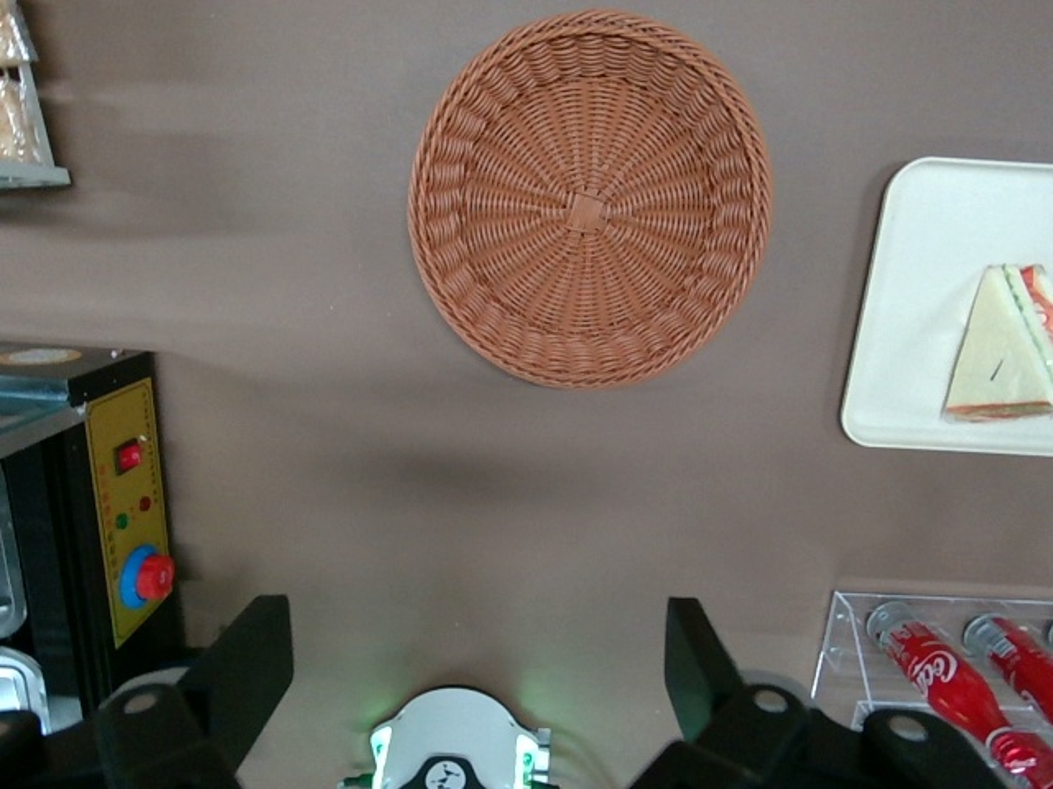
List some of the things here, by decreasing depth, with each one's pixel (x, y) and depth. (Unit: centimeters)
1. clear plastic tray: [853, 679]; 70.3 cm
2. red soda bottle: [997, 640]; 64.7 cm
3. white square plate: [943, 221]; 56.9 cm
4. red soda bottle: [951, 686]; 55.9 cm
5. plastic-wrapped bread: [1004, 365]; 55.6 cm
6. round wicker basket: [589, 194]; 55.3 cm
7. black and yellow machine: [89, 605]; 53.6 cm

